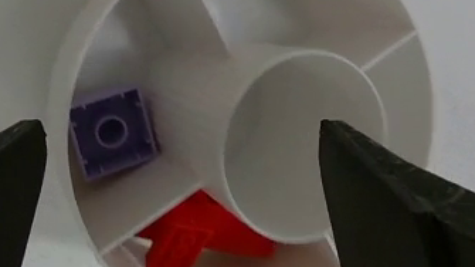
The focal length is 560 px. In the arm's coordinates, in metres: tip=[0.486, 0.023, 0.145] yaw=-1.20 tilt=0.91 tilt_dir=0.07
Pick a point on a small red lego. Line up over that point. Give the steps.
Small red lego: pixel (197, 223)
Where the gripper would land: (115, 105)
Error right in the picture ≈ 0.025 m
Error up in the picture ≈ -0.043 m
Picture right, in the arm's axes = (cos(yaw), sin(yaw)) = (cos(-1.20), sin(-1.20)) = (0.362, -0.932)
Picture up, in the arm's axes = (-sin(yaw), cos(yaw)) = (0.932, 0.362)
Move = error right × picture right + error up × picture up = 0.025 × (0.362, -0.932) + (-0.043) × (0.932, 0.362) = (-0.031, -0.039) m
Target = tip + move = (0.486, 0.023) + (-0.031, -0.039) = (0.455, -0.016) m
Distance to move = √((-0.031)² + (-0.039)²) = 0.050 m
Lined up already (within 0.02 m)? 0.050 ≥ 0.02, so no
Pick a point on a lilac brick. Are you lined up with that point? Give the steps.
Lilac brick: pixel (112, 134)
Where the gripper would land: (115, 105)
Error right in the picture ≈ -0.002 m
Error up in the picture ≈ -0.012 m
Picture right, in the arm's axes = (cos(yaw), sin(yaw)) = (cos(-1.20), sin(-1.20)) = (0.362, -0.932)
Picture up, in the arm's axes = (-sin(yaw), cos(yaw)) = (0.932, 0.362)
Move = error right × picture right + error up × picture up = -0.002 × (0.362, -0.932) + (-0.012) × (0.932, 0.362) = (-0.012, -0.002) m
Target = tip + move = (0.486, 0.023) + (-0.012, -0.002) = (0.474, 0.021) m
Distance to move = √((-0.012)² + (-0.002)²) = 0.012 m
Lined up (within 0.02 m)? 0.012 < 0.02, so yes
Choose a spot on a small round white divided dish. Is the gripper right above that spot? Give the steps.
Small round white divided dish: pixel (319, 29)
Where the gripper would land: (115, 105)
Error right in the picture ≈ 0.104 m
Error up in the picture ≈ 0.032 m
Picture right, in the arm's axes = (cos(yaw), sin(yaw)) = (cos(-1.20), sin(-1.20)) = (0.362, -0.932)
Picture up, in the arm's axes = (-sin(yaw), cos(yaw)) = (0.932, 0.362)
Move = error right × picture right + error up × picture up = 0.104 × (0.362, -0.932) + 0.032 × (0.932, 0.362) = (0.067, -0.085) m
Target = tip + move = (0.486, 0.023) + (0.067, -0.085) = (0.553, -0.062) m
Distance to move = √(0.067² + (-0.085)²) = 0.108 m
Lined up (within 0.02 m)? 0.108 ≥ 0.02, so no
